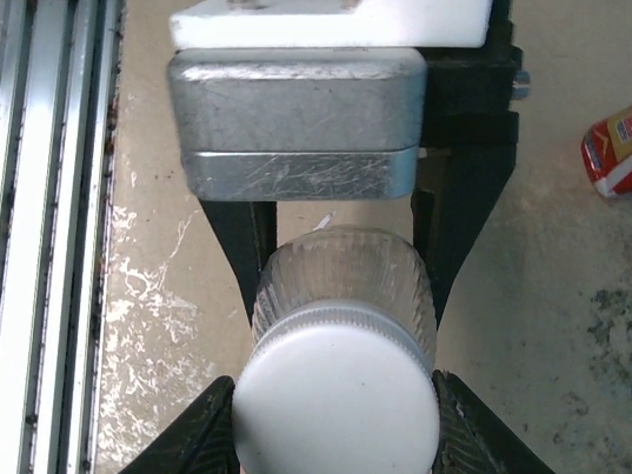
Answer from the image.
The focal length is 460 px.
Question: Can you tell me which is farther away, the spot at pixel (379, 429) or the spot at pixel (531, 74)?
(a) the spot at pixel (531, 74)
(b) the spot at pixel (379, 429)
Answer: a

Question: Assess if the spot at pixel (47, 409) is at a larger distance from the camera than the spot at pixel (571, 204).
(a) Yes
(b) No
Answer: b

Question: Distance from camera to the spot at pixel (407, 40): does it exceed 16 centimetres?
(a) Yes
(b) No
Answer: b

Question: What distance is the spot at pixel (459, 241) from the camera at?
(a) 9 centimetres
(b) 15 centimetres
(c) 25 centimetres
(d) 5 centimetres
Answer: b

Question: Along the viewing direction, how far away is the spot at pixel (157, 48)?
(a) 24 centimetres
(b) 37 centimetres
(c) 81 centimetres
(d) 54 centimetres
Answer: b

